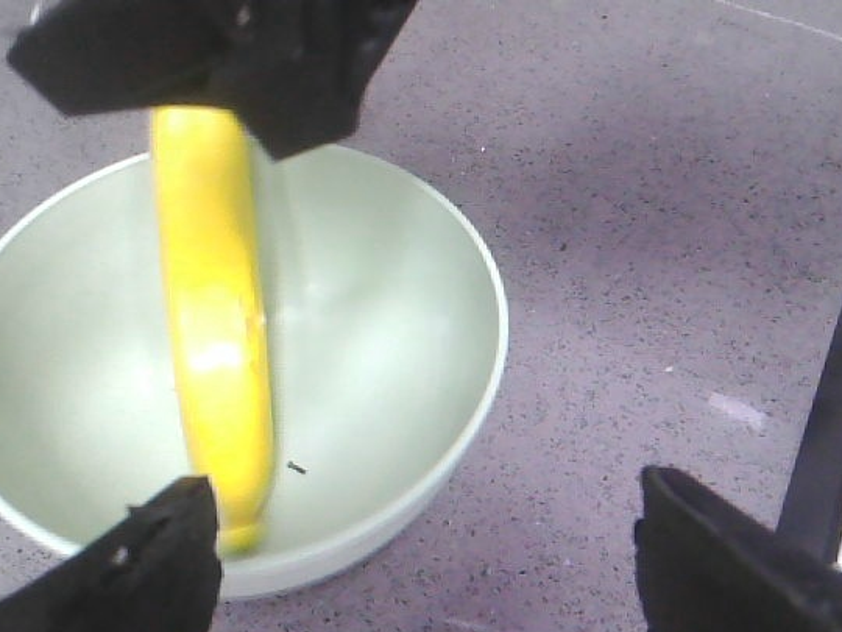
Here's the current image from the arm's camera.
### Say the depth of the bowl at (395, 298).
34.8 cm, roughly.

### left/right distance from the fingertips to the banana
Close to 7.9 cm to the left.

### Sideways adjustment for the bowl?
Around 1.0 cm to the left.

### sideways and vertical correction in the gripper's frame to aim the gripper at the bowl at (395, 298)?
Move the gripper 1.0 cm to the left and 3.1 cm down.

